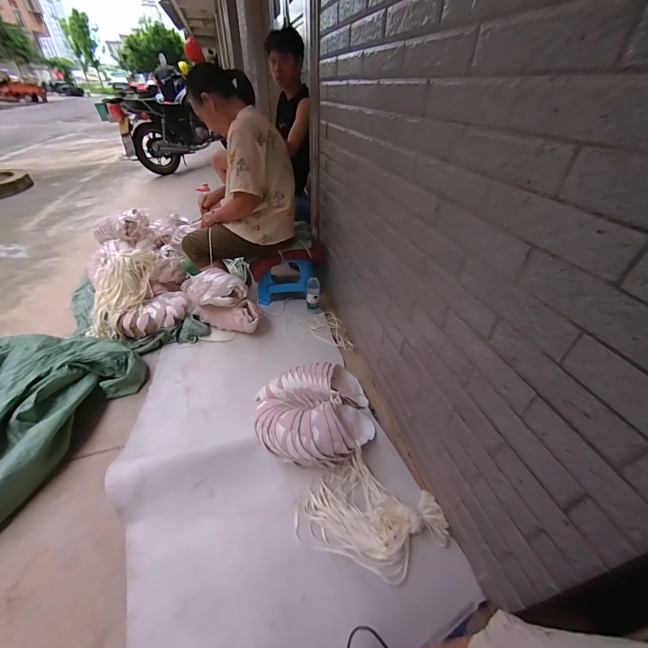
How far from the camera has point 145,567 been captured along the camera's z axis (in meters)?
0.749

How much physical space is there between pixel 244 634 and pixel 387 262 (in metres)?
0.976

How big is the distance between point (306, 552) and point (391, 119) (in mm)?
1128

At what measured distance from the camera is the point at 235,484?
2.982ft

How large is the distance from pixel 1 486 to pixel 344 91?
158.0 cm

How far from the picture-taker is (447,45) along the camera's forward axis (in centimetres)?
54.7

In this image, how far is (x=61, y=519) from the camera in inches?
33.23

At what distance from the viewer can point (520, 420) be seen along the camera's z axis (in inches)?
20.05

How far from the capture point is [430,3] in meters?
0.574

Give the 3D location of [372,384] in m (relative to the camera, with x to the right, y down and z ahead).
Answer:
(0.193, 0.242, 1.203)

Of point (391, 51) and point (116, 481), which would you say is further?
point (116, 481)

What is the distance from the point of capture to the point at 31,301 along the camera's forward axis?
170.3cm

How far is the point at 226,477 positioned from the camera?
91.6 centimetres

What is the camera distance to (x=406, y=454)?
0.979 meters

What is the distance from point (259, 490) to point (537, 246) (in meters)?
0.919

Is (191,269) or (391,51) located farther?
(191,269)

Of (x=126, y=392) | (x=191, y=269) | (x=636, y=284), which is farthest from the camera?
(x=191, y=269)

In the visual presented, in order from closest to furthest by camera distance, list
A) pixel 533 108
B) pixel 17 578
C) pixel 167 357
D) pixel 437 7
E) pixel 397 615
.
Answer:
pixel 533 108 → pixel 437 7 → pixel 397 615 → pixel 17 578 → pixel 167 357

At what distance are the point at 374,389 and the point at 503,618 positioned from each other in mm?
916

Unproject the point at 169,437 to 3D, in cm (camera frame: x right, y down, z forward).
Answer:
(-51.1, 37.3, 99.1)

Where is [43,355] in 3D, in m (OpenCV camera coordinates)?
(-1.061, 0.118, 1.136)

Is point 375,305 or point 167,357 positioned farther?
point 167,357

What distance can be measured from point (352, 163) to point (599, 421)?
99.2 centimetres
